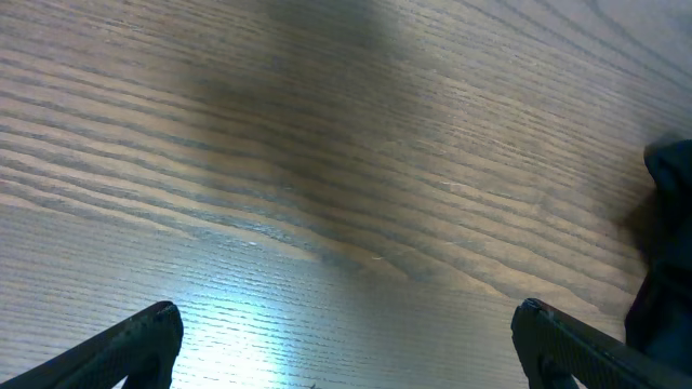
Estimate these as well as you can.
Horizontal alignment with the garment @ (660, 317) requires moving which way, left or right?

Right.

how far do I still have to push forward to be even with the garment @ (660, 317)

About 133 mm.

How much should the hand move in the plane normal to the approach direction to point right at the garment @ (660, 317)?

Right by 245 mm, down by 134 mm.

